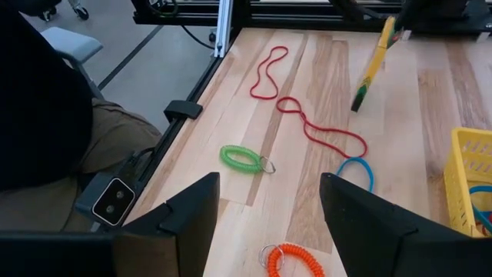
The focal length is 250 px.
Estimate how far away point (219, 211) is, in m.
0.285
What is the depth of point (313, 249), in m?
0.246
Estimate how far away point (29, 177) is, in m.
0.428
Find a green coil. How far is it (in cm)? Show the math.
Pixel: (254, 168)
Edge pixels: (238, 170), (245, 148)
Size in the image = sqrt((245 - 238)^2 + (170 - 148)^2) = 23 px
True size: about 3.0 cm
Distance = focal length * true size / size in the image = 250 * 3.0 / 23 = 32.6 cm
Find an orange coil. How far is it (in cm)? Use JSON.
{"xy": [290, 249], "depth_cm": 24.4}
